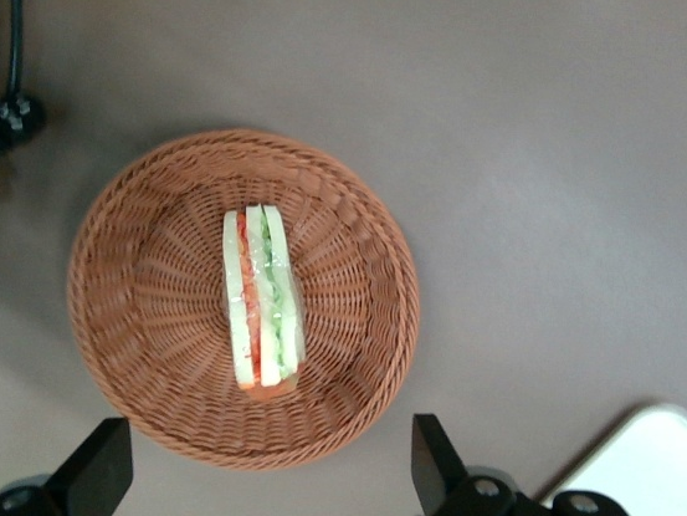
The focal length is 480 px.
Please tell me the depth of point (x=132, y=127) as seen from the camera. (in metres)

0.418 m.

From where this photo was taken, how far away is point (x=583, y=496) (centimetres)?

10.0 cm.

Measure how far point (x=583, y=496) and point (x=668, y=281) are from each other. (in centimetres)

41.7 cm.

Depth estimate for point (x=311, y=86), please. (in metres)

0.409 m.

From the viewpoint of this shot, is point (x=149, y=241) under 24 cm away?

No.

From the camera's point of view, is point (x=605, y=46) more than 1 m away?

No.

